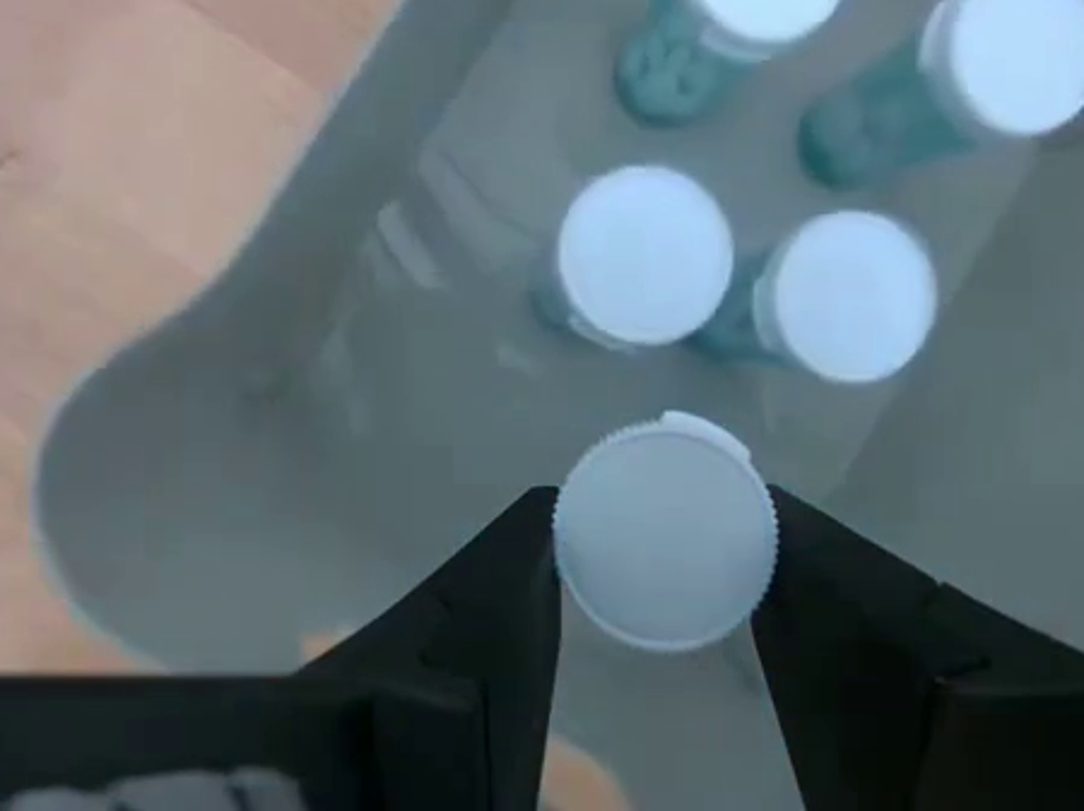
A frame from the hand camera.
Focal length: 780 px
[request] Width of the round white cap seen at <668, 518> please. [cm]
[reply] 2.5 centimetres
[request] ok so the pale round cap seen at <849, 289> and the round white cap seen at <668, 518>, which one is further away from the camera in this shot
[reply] the pale round cap
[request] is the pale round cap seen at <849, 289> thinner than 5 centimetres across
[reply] yes
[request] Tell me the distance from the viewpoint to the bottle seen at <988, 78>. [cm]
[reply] 11.9 centimetres
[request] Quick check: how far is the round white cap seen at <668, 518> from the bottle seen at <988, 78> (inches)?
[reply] 3.4 inches
